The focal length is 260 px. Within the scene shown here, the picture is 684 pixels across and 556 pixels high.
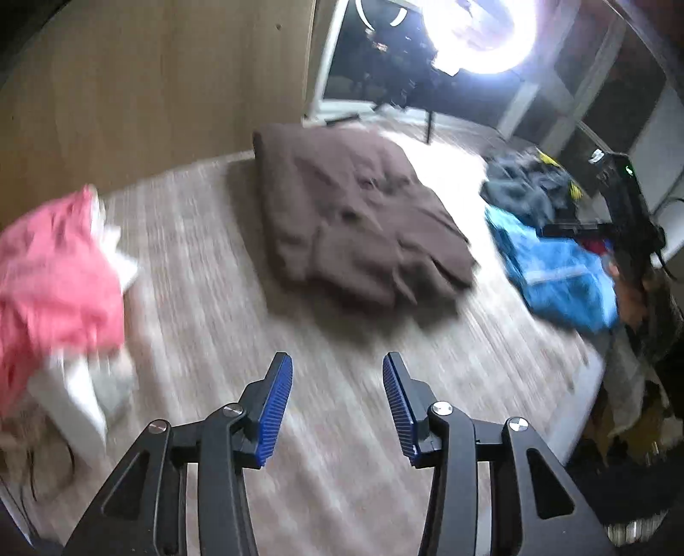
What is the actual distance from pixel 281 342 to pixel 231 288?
0.253 feet

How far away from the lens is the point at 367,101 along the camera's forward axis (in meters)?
0.529

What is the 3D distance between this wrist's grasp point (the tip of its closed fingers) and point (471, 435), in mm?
80

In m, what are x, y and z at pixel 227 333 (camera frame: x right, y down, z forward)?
(-0.108, 0.044, 0.235)

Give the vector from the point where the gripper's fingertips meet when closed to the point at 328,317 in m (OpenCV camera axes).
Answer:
(-0.011, -0.005, 0.135)

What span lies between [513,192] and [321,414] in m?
0.514

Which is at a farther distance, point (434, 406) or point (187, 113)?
point (187, 113)

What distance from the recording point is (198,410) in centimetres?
19.2

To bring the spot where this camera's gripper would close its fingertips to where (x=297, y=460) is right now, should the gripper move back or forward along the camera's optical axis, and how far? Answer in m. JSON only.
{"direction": "forward", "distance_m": 0.063}

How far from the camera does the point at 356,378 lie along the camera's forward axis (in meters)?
0.244

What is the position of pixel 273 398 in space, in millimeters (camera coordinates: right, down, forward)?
(-24, 40, 87)

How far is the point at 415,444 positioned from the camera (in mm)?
66

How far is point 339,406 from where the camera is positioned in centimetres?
22.8

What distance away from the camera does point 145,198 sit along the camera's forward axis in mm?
282

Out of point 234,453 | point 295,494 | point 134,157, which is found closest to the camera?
point 234,453

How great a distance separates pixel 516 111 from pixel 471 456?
47.47 inches

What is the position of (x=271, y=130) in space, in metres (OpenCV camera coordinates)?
(-0.106, -0.245, 0.346)

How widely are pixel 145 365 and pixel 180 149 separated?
304 millimetres

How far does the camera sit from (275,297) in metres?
0.262

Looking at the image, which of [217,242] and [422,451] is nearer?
[422,451]

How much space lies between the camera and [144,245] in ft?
0.816

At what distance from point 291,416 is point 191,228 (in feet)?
0.785

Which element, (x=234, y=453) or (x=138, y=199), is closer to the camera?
(x=234, y=453)

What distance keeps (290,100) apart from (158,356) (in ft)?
1.257

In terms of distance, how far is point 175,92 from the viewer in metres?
0.229

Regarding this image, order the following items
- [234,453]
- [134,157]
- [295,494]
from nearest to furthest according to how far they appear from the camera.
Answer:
1. [234,453]
2. [295,494]
3. [134,157]

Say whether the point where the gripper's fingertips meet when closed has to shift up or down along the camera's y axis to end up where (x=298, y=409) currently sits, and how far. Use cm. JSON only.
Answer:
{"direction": "down", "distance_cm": 7.5}
